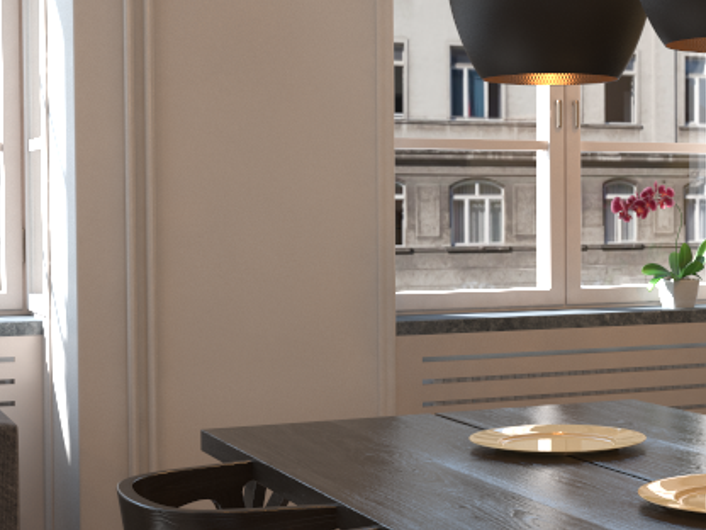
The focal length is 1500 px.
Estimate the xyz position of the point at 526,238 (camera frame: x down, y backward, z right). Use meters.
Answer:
(-0.92, -52.17, 6.08)

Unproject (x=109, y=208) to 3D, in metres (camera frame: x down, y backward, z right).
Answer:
(-0.16, -4.32, -0.67)

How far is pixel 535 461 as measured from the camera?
2.81 meters

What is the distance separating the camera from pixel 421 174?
52255 millimetres

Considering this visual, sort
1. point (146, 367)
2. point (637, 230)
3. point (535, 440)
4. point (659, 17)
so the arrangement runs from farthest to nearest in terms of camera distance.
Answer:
point (637, 230)
point (146, 367)
point (535, 440)
point (659, 17)

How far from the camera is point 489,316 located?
15.5ft

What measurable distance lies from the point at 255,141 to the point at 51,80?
67 cm

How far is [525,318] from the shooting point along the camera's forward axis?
4.76 metres

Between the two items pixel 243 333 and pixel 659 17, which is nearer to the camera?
pixel 659 17

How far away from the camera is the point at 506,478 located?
2.64 meters

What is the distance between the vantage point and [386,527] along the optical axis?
227 cm

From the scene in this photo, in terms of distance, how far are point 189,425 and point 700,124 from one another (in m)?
50.0

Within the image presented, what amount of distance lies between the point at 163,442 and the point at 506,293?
4.20ft

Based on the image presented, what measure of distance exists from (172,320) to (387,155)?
812mm

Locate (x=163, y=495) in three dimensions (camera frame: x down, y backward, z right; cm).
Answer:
(43, -284, -35)

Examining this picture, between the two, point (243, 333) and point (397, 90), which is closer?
point (243, 333)

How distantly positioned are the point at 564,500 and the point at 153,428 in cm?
212

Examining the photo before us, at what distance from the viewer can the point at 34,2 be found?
47.0ft

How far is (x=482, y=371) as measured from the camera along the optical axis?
15.5ft

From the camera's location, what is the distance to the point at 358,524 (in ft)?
7.81

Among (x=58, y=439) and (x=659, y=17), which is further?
(x=58, y=439)

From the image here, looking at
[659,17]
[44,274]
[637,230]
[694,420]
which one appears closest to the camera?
[659,17]

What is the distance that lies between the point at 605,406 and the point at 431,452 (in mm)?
764
